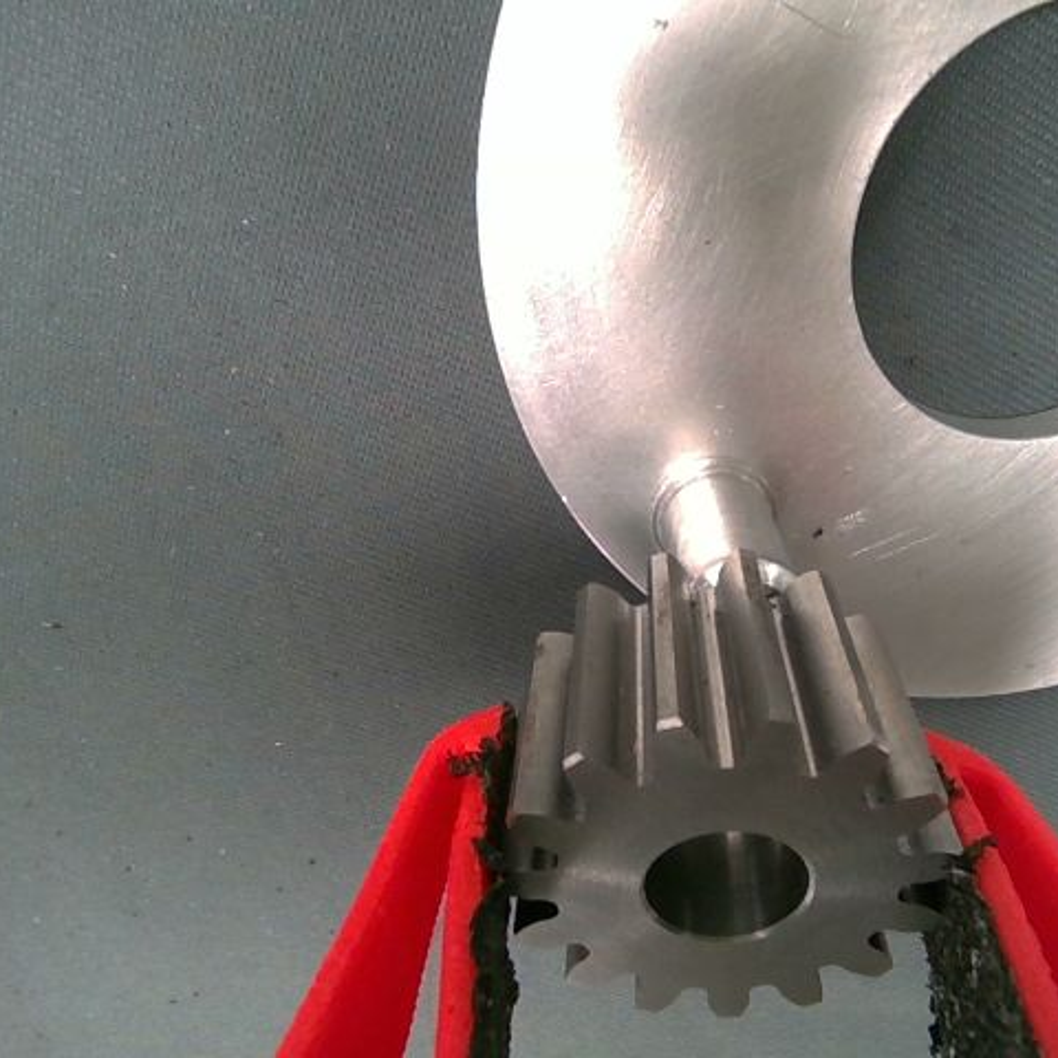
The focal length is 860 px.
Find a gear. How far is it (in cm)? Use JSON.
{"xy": [730, 821], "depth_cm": 7.3}
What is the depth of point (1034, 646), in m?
0.125
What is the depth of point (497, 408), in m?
0.112
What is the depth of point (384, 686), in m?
0.132
